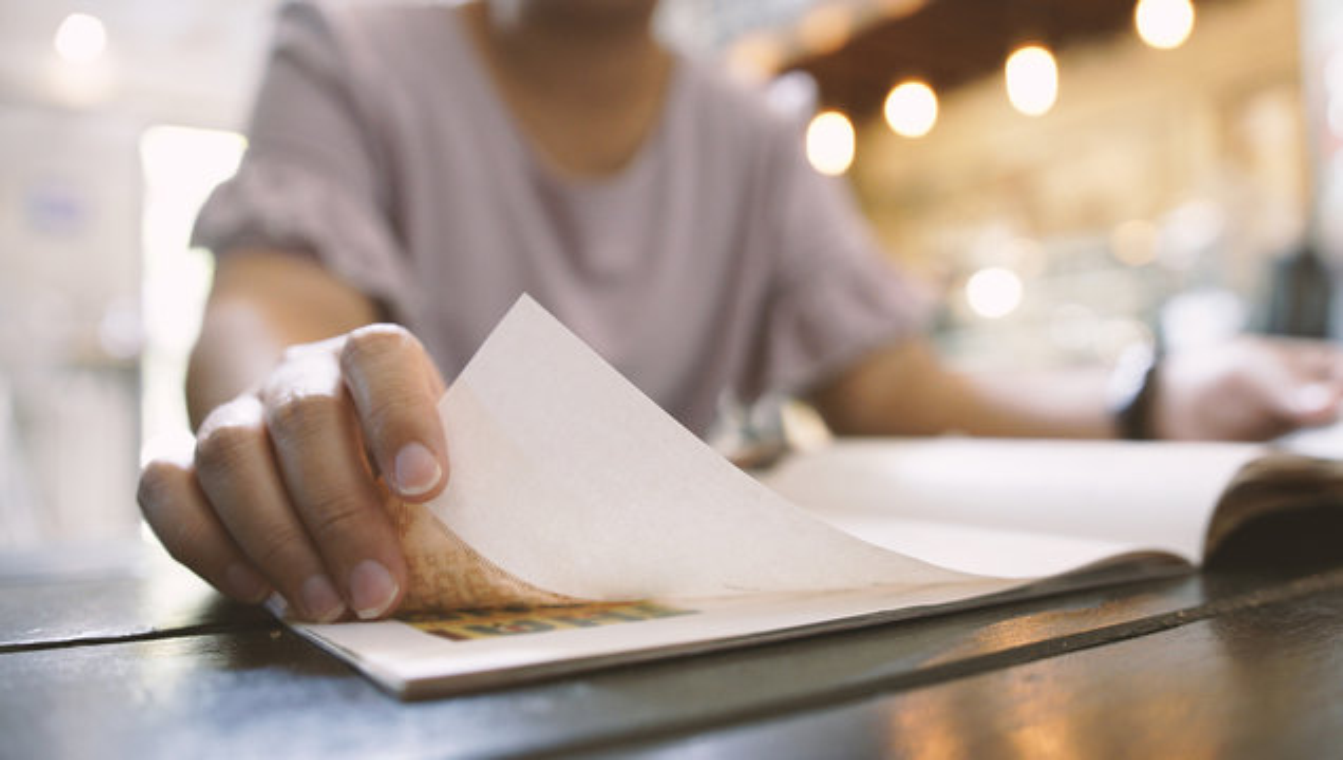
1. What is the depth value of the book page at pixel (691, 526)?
approx. 14.3 inches
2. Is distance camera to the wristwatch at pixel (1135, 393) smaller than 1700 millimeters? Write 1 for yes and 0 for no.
1
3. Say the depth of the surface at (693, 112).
approx. 34.2 inches
